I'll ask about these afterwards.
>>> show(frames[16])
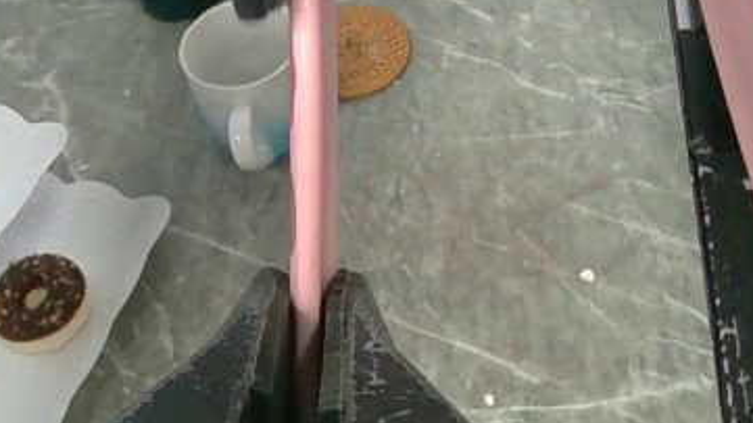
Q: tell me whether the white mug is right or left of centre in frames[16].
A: left
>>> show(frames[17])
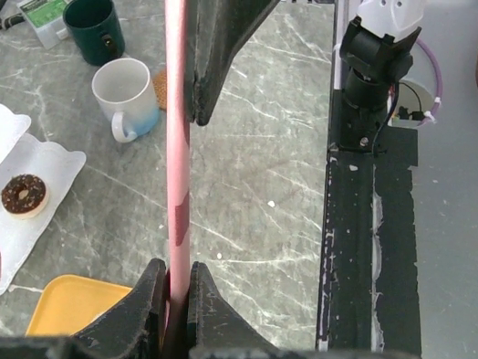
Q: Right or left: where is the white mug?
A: left
